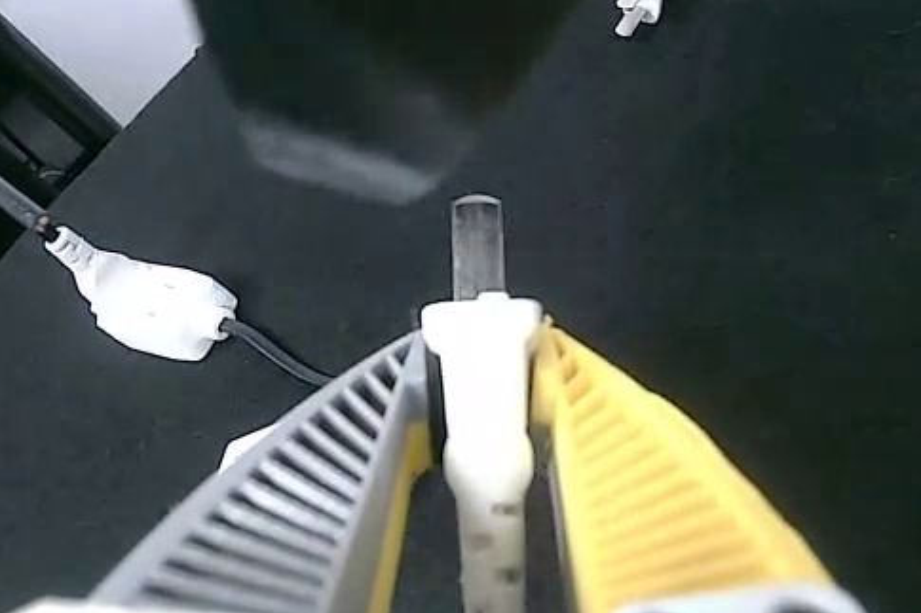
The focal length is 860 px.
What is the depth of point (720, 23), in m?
0.301
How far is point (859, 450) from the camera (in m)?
0.191
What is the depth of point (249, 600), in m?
0.077
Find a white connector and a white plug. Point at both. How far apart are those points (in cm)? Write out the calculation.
White connector: pixel (481, 338), depth ≈ 11.5 cm
White plug: pixel (160, 310), depth ≈ 31.4 cm
Gap across the image ≈ 12.1 cm
Depth gap = 31.4 - 11.5 = 19.9 cm
Distance = √(gap across the image² + depth gap²) = √(12.1² + 19.9²) = 23.3 cm
